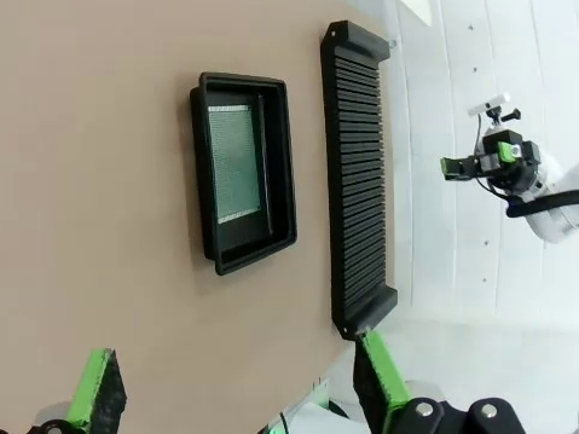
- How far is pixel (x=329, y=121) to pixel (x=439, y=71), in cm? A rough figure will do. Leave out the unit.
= 123
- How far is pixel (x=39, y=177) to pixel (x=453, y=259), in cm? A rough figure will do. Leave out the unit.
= 171
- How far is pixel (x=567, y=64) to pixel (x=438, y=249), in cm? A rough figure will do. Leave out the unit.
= 92
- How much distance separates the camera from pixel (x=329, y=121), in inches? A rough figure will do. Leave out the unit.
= 24
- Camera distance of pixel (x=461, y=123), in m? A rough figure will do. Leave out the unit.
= 1.62
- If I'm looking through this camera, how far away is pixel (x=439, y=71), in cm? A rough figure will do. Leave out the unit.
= 162
